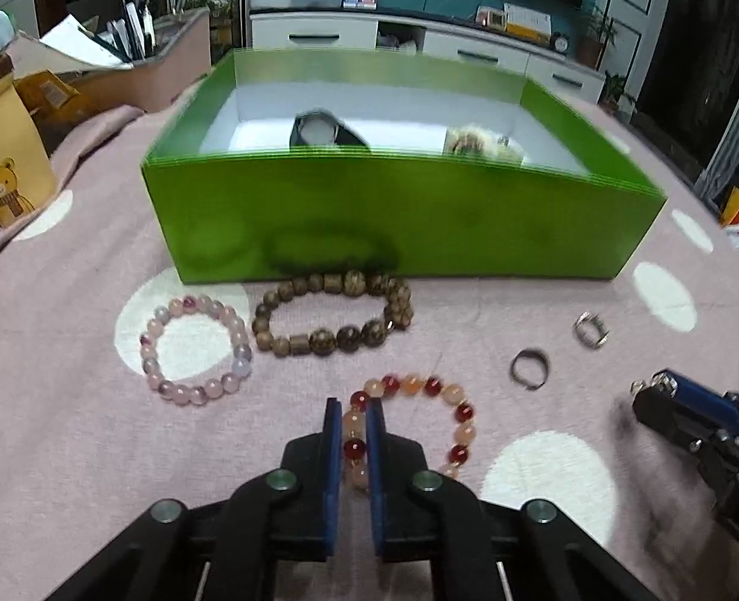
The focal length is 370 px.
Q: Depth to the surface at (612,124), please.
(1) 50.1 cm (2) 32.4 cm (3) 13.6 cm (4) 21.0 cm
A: (1) 50.1 cm
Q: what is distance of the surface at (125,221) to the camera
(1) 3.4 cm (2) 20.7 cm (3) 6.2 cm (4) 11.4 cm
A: (2) 20.7 cm
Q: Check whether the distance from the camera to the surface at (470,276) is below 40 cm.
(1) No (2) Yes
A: (2) Yes
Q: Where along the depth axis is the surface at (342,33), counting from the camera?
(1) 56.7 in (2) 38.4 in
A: (1) 56.7 in
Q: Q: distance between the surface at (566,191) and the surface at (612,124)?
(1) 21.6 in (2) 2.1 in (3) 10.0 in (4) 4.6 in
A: (1) 21.6 in
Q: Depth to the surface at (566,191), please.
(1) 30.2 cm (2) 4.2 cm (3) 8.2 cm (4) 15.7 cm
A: (4) 15.7 cm
